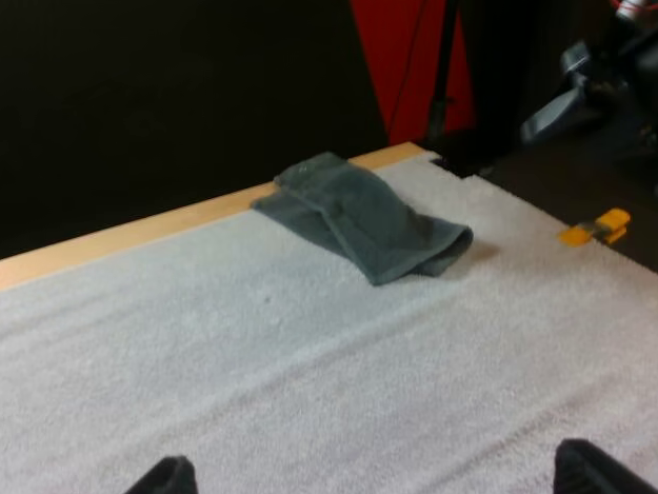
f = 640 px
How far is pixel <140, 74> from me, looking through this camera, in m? 1.156 m
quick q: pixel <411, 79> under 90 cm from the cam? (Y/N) N
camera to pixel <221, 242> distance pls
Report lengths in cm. 73.2 cm
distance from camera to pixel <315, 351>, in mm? 583 mm
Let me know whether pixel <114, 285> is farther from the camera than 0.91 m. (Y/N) N
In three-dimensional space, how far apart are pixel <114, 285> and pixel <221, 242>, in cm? 12.8 cm
